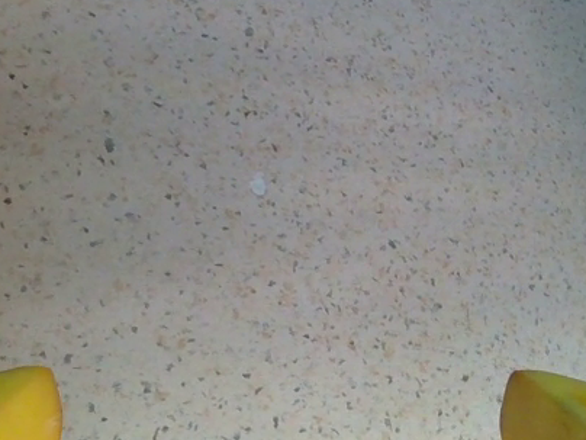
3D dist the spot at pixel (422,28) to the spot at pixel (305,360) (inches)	7
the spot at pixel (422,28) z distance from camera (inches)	12
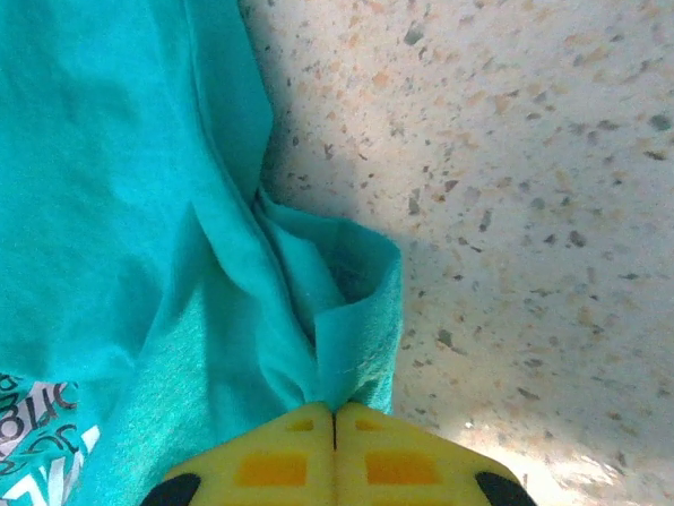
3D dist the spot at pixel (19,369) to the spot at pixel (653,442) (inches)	7
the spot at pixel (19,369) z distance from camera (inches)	6
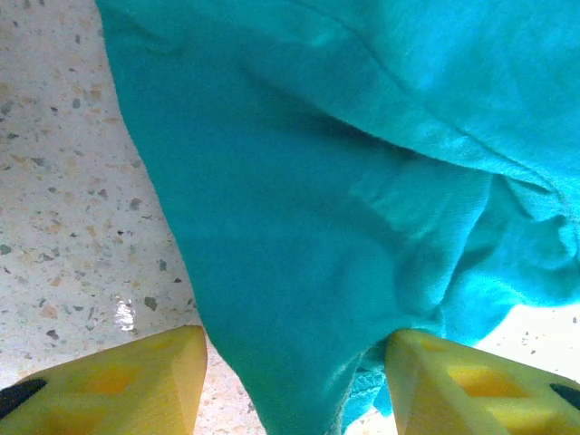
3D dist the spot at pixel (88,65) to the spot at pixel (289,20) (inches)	2
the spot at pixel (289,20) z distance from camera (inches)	3
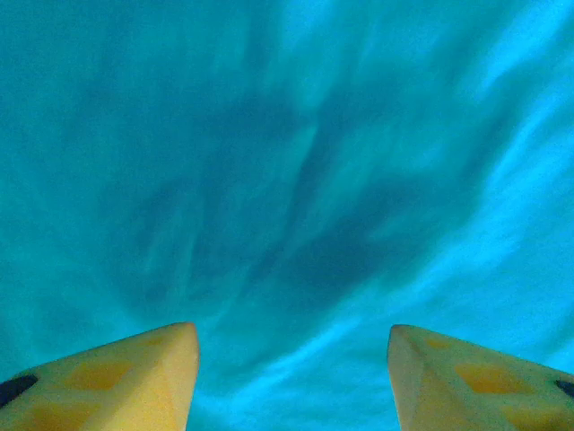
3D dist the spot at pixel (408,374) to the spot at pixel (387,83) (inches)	3
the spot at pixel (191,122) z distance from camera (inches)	4
